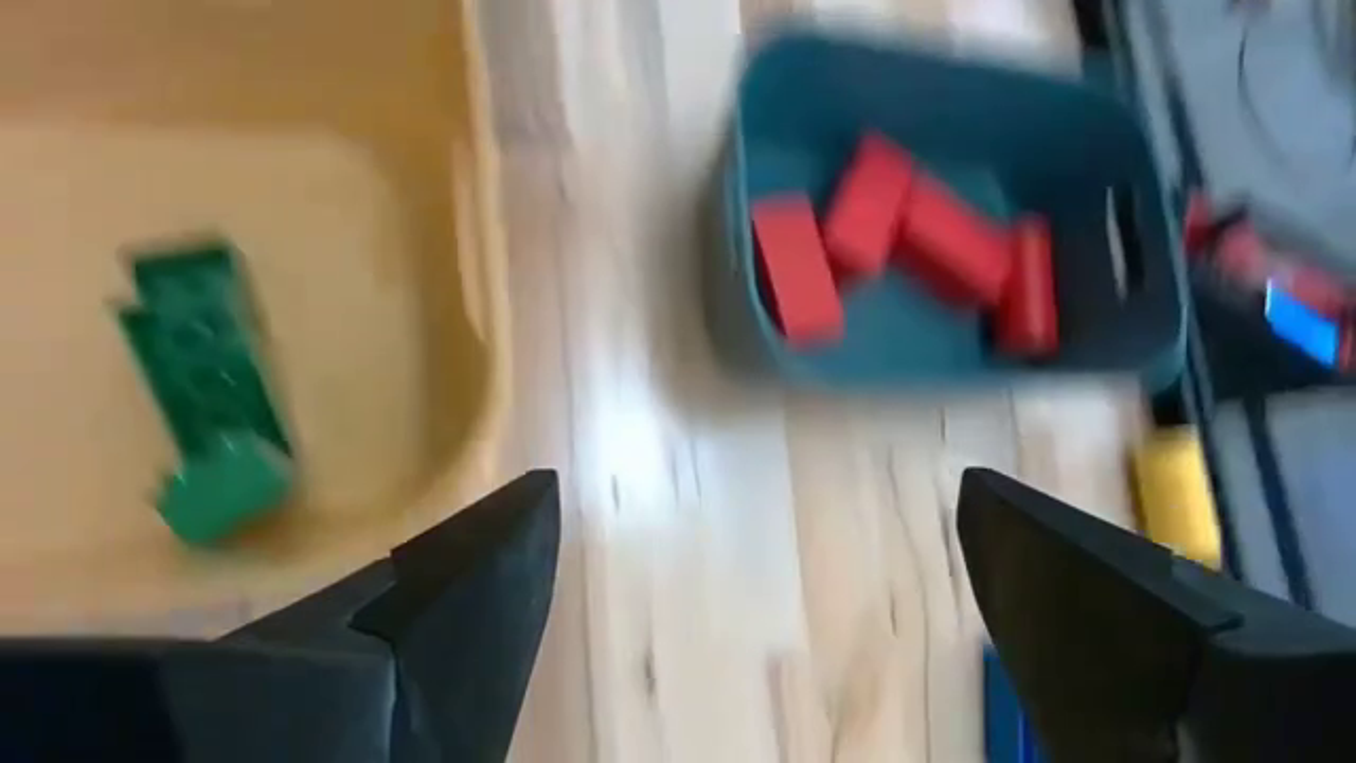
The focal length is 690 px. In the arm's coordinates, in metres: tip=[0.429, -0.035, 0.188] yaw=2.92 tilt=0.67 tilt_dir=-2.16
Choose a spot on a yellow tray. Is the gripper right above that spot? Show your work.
Yellow tray: at (270, 123)
Where the gripper would land: (588, 544)
Offset right in the picture ≈ -0.136 m
Offset up in the picture ≈ 0.159 m
Picture right, in the arm's axes = (cos(yaw), sin(yaw)) = (cos(2.92), sin(2.92)) = (-0.976, 0.220)
Picture up, in the arm's axes = (-sin(yaw), cos(yaw)) = (-0.220, -0.976)
Move = offset right × picture right + offset up × picture up = -0.136 × (-0.976, 0.220) + 0.159 × (-0.220, -0.976) = (0.098, -0.185) m
Goal = tip + move = (0.429, -0.035) + (0.098, -0.185) = (0.527, -0.220) m
Distance to move = √(0.098² + (-0.185)²) = 0.209 m
Lined up (within 0.02 m)? 0.209 ≥ 0.02, so no
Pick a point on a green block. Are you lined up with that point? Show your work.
Green block: at (234, 484)
Where the gripper would land: (588, 544)
Offset right in the picture ≈ -0.115 m
Offset up in the picture ≈ 0.014 m
Picture right, in the arm's axes = (cos(yaw), sin(yaw)) = (cos(2.92), sin(2.92)) = (-0.976, 0.220)
Picture up, in the arm's axes = (-sin(yaw), cos(yaw)) = (-0.220, -0.976)
Move = offset right × picture right + offset up × picture up = -0.115 × (-0.976, 0.220) + 0.014 × (-0.220, -0.976) = (0.109, -0.039) m
Goal = tip + move = (0.429, -0.035) + (0.109, -0.039) = (0.538, -0.074) m
Distance to move = √(0.109² + (-0.039)²) = 0.116 m
Lined up (within 0.02 m)? 0.116 ≥ 0.02, so no
